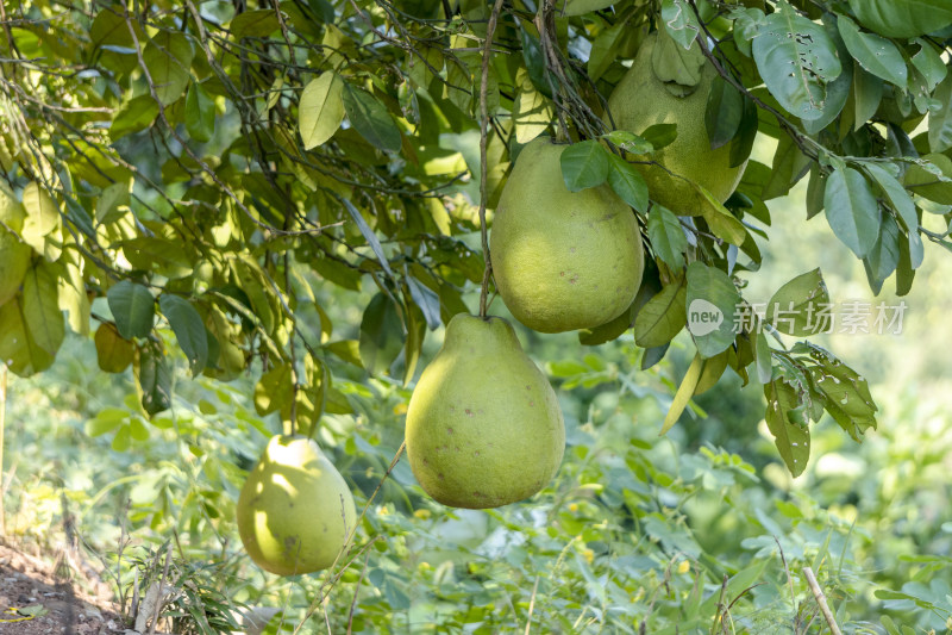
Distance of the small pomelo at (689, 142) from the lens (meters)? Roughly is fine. 1.4 m
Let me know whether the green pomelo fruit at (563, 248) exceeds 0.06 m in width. Yes
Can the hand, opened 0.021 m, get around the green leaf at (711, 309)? No
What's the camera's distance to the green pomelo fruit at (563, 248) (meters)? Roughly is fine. 1.3 m
